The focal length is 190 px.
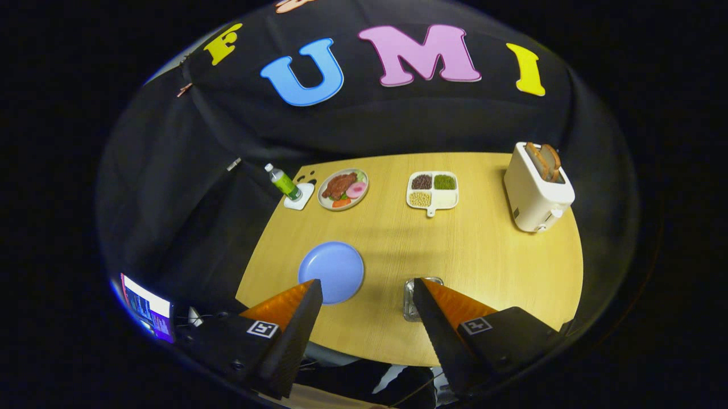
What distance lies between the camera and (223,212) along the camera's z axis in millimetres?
849

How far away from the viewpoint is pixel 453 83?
1.404ft

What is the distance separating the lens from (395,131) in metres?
0.68

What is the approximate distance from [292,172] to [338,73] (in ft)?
2.34

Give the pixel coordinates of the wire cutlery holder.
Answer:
[410,295]

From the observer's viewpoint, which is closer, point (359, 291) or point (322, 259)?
point (359, 291)

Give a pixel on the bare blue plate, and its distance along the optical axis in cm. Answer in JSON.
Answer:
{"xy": [331, 271], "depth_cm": 48.0}

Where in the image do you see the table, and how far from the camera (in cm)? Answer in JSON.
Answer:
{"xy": [483, 255], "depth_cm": 37.3}

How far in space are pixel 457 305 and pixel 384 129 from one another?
737mm

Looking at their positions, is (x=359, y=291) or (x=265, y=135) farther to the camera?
(x=265, y=135)

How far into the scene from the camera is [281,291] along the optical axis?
0.49 metres

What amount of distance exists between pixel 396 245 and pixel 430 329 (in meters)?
0.39

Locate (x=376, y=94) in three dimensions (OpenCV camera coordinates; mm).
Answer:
(26, -484, 541)

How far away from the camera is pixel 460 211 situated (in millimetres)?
473

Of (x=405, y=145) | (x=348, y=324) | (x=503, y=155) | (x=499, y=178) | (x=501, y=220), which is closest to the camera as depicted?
(x=348, y=324)

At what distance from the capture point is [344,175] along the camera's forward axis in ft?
2.35

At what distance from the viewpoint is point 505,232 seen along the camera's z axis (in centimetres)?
38.3

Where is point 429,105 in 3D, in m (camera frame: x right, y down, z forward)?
(0.216, -0.437, 0.540)

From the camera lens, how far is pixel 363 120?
65.5 cm

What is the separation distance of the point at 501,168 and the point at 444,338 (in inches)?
25.81
